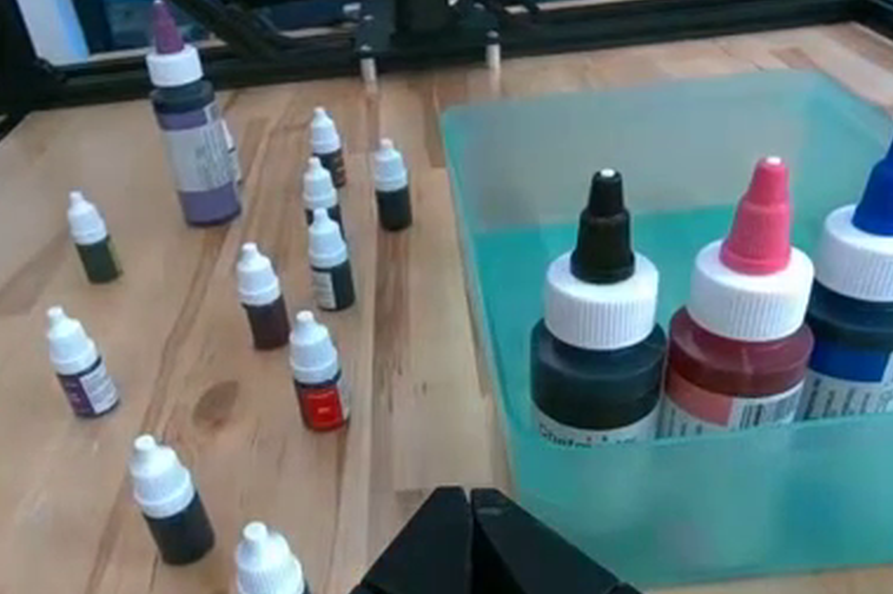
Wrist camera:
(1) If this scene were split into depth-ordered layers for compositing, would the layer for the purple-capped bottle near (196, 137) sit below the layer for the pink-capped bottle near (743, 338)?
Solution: Yes.
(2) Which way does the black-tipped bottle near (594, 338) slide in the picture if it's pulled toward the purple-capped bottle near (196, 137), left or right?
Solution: Left.
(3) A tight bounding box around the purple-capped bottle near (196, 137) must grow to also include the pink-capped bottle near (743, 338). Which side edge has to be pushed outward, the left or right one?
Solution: Right.
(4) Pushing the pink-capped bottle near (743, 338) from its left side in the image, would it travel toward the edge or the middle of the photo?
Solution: The edge.
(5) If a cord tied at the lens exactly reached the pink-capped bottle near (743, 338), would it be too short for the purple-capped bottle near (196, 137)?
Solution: Yes.
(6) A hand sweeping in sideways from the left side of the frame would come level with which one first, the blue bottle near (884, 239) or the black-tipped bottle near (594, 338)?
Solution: The black-tipped bottle.
